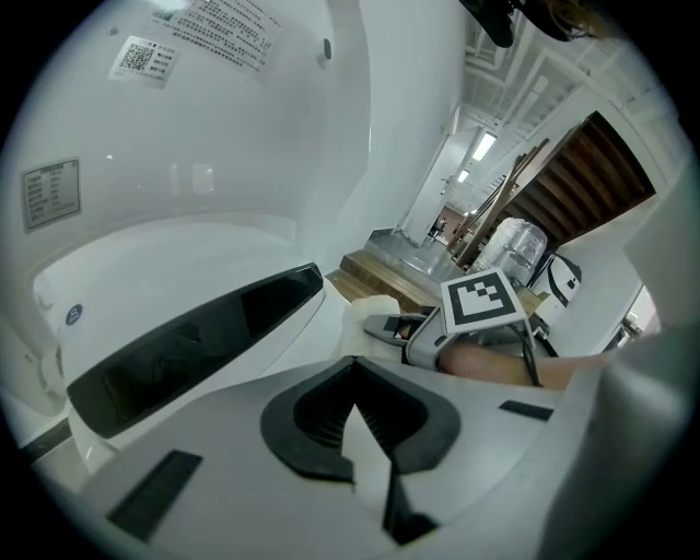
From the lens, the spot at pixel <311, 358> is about 193 mm away.
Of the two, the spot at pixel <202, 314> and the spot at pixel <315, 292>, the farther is the spot at pixel <315, 292>.
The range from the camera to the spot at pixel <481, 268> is 1769 mm.
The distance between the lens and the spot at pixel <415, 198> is 2592 mm.
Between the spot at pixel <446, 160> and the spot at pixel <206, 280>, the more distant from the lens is the spot at pixel <446, 160>.
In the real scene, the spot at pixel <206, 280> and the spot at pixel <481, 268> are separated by 2437 mm, point to point.
